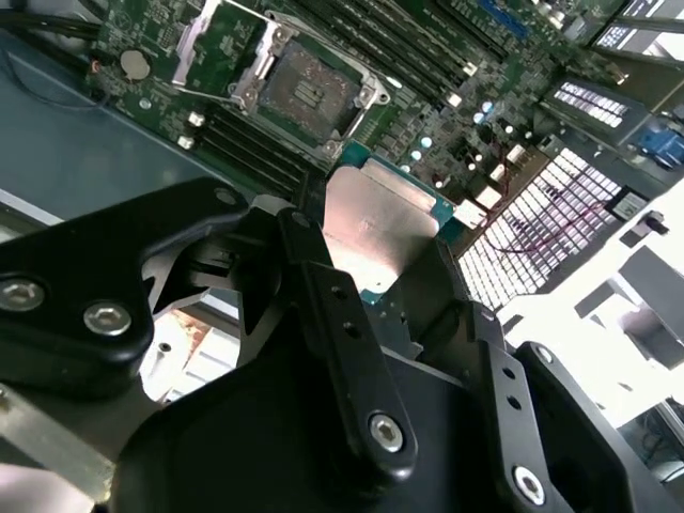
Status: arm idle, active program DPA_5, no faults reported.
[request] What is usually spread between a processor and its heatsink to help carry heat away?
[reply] Thermal paste
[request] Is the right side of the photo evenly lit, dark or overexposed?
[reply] Overexposed in places
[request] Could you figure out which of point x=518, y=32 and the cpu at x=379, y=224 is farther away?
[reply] Point x=518, y=32
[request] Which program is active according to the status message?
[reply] DPA_5
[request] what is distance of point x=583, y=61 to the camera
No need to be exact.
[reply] About 239 millimeters
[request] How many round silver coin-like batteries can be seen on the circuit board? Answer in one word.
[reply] One
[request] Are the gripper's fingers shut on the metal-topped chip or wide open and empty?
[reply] Shut on the chip
